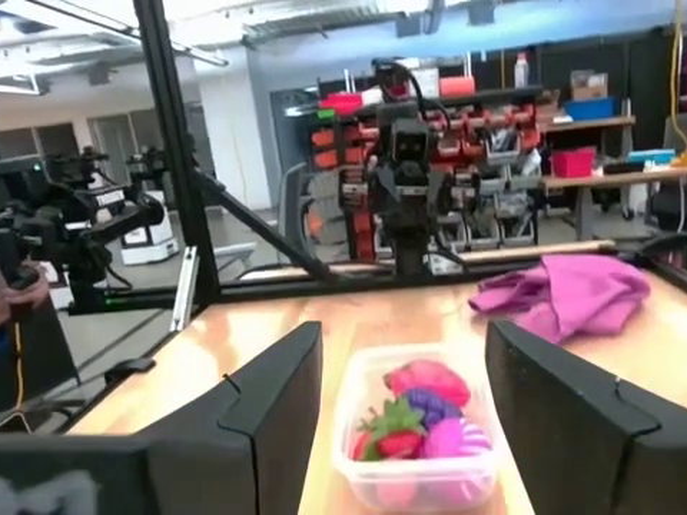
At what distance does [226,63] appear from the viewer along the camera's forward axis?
17.037 feet

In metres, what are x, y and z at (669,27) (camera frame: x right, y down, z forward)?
(2.864, -2.021, 3.938)

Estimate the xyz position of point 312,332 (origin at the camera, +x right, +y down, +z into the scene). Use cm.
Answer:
(-0.6, 1.6, 9.6)

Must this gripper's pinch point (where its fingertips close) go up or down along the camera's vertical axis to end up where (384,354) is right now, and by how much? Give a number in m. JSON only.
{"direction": "down", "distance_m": 0.075}

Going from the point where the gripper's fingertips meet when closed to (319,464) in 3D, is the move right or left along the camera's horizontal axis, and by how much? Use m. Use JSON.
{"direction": "left", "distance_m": 0.033}

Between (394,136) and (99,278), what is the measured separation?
61.3cm

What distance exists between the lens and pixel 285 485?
7.4 cm

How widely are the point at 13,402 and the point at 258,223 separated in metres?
2.241

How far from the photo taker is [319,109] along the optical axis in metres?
2.747

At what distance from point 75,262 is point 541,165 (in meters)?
2.216

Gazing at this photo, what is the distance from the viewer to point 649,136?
401.4 cm

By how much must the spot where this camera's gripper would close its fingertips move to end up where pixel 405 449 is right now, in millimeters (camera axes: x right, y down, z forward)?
(31, 119, 219)

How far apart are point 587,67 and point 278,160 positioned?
3258 mm

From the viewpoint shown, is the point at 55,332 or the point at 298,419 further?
the point at 55,332

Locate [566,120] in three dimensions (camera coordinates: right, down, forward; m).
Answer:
(1.712, -1.051, 3.484)

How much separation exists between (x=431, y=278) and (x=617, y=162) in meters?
2.001

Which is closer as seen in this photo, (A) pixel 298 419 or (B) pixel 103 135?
(A) pixel 298 419

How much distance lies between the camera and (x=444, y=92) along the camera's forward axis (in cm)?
243.0

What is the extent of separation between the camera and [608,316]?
52.6 cm

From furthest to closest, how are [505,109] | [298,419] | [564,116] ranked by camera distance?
[564,116], [505,109], [298,419]

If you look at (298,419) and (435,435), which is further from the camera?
(435,435)

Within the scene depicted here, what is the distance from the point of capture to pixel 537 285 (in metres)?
0.615

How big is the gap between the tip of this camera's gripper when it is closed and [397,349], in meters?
0.353

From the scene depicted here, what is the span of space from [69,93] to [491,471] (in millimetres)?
5922

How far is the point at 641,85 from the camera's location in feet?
12.910

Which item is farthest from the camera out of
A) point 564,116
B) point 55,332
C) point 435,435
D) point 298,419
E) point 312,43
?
point 312,43

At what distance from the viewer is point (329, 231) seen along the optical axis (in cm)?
298.2
